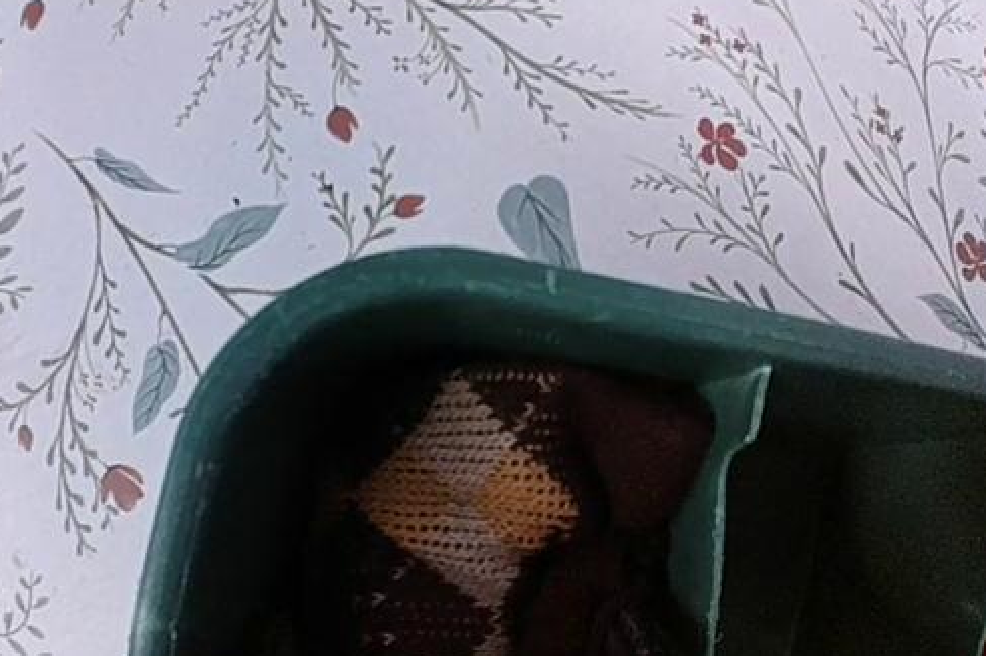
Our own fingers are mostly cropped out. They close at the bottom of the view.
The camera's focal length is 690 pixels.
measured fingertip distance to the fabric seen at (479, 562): 0.019 meters
